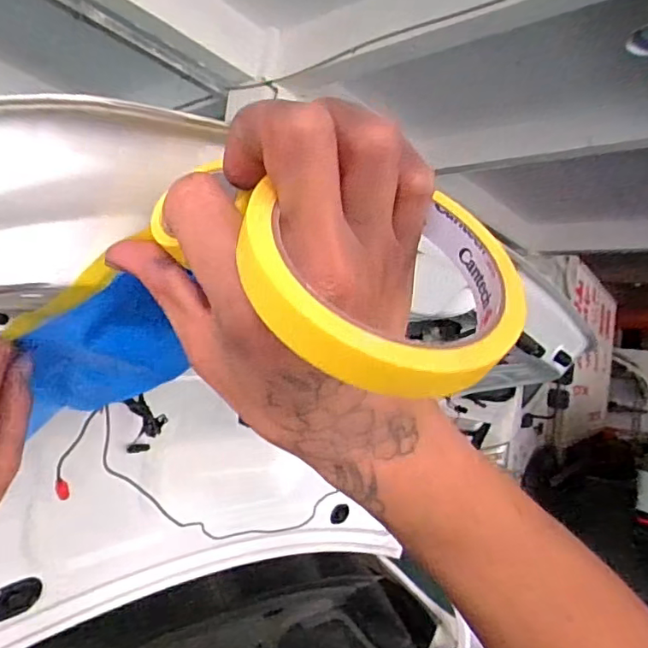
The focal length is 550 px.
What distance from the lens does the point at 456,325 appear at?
0.655m

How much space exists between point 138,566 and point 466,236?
616 millimetres

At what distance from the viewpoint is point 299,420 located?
0.206m

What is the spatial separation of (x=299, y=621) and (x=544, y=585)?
104.0cm

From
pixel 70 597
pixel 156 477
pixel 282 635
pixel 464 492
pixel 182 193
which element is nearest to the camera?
pixel 182 193

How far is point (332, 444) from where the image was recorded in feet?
0.703

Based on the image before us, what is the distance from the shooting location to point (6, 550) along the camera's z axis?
0.542 metres

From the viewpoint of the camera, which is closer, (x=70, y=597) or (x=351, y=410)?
(x=351, y=410)

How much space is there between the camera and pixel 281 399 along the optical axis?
19.8 centimetres

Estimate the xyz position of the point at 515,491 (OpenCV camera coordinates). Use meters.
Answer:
(0.089, 0.077, 0.254)

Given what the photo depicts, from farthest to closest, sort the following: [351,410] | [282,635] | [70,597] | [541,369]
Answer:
[282,635]
[541,369]
[70,597]
[351,410]

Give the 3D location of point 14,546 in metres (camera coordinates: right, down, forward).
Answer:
(-0.309, 0.223, 0.548)

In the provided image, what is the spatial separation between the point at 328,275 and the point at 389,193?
0.109 feet

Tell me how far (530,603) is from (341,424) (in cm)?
12.8

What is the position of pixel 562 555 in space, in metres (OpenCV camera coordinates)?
(0.112, 0.109, 0.258)

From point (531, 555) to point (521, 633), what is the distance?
0.116ft

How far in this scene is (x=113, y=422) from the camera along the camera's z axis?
1.990 ft

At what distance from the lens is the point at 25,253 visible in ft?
0.785

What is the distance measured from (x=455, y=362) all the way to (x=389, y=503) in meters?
0.098

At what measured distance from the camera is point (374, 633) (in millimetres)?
1130

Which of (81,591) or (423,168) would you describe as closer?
(423,168)

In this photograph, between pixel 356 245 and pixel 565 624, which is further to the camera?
pixel 565 624

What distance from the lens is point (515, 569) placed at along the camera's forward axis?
0.806 ft
